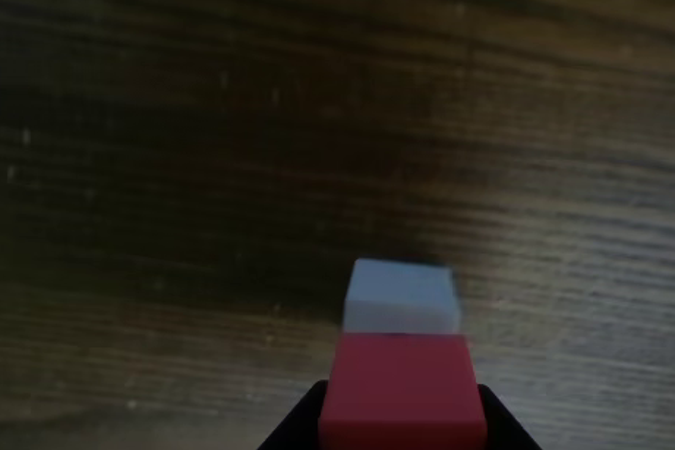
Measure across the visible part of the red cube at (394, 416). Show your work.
Real span ≈ 2.6 cm
Edges: (321, 416), (483, 416)
Span in pixels = 483 - 321 = 162 px
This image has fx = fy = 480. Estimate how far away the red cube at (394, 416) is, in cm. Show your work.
Depth = focal length · real span / span in pixels = 480 · 2.6 / 162 = 7.7 cm
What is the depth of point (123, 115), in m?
0.12
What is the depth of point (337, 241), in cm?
12.9
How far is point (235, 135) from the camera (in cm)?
12.1
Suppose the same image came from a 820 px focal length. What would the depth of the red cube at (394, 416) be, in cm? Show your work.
Depth = focal length · real span / span in pixels = 820 · 2.6 / 162 = 13.2 cm
